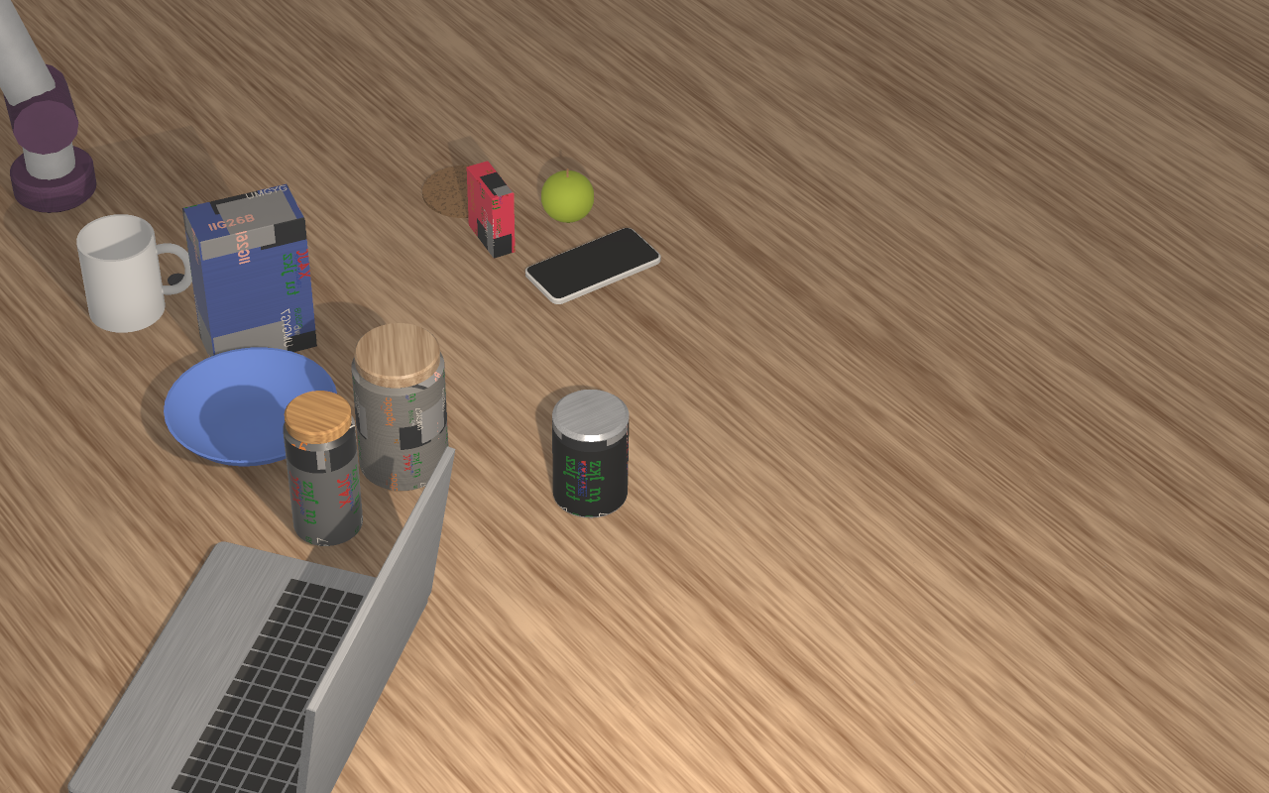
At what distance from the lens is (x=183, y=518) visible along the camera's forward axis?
2316 millimetres

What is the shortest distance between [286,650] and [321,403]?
0.23m

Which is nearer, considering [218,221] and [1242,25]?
[218,221]

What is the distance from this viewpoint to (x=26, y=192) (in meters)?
2.66

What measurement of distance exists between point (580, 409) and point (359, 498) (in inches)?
9.00

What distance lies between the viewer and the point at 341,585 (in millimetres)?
2237

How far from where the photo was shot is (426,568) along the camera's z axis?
2.17 metres

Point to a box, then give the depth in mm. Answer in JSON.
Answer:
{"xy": [251, 272], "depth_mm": 2412}

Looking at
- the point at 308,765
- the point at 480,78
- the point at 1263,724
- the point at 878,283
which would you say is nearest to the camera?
the point at 308,765

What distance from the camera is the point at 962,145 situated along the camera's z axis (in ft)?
9.19

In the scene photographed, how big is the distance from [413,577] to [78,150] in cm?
85.8

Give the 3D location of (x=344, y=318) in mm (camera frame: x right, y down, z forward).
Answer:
(-311, -83, 2546)

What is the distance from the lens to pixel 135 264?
2471mm

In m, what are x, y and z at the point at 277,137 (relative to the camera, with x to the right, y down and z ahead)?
(-0.420, -0.305, 2.790)

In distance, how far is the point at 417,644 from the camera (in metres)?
2.20

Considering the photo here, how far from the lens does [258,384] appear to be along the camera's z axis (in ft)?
8.03

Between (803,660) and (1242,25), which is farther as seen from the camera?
(1242,25)

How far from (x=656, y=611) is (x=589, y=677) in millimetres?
104

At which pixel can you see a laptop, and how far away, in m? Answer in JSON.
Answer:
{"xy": [268, 669], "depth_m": 2.157}
